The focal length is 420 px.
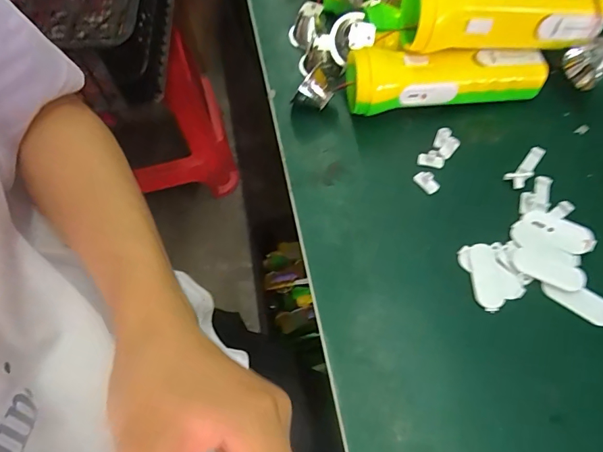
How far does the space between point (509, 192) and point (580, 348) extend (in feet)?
0.418

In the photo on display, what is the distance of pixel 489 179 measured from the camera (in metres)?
0.324

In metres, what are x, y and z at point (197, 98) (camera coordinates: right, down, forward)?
(-0.262, -0.325, 1.148)

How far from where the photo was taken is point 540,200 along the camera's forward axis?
30.6 centimetres

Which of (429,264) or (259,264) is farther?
(259,264)

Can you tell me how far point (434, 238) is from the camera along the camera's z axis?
304 mm

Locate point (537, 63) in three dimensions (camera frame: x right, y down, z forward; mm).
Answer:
(196, -134, 343)

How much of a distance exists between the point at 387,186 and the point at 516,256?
0.360ft

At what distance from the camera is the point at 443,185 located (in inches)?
12.91

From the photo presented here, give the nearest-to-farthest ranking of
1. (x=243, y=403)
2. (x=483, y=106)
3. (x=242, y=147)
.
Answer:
(x=243, y=403), (x=483, y=106), (x=242, y=147)

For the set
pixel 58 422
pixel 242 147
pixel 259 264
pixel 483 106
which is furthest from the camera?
pixel 242 147

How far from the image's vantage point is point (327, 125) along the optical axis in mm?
375

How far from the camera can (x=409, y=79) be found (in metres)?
0.340

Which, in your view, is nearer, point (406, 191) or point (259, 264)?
point (406, 191)

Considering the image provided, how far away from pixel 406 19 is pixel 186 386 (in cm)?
32.3

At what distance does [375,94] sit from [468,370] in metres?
0.222

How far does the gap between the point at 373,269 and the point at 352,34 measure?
0.205 meters

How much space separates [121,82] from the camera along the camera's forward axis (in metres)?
0.755

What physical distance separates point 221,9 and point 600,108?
1.209 meters

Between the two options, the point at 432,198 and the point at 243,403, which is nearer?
the point at 243,403

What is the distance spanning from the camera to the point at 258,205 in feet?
4.261

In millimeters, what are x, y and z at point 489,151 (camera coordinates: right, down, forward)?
(155, -60, 338)

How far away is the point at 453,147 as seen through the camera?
342 millimetres
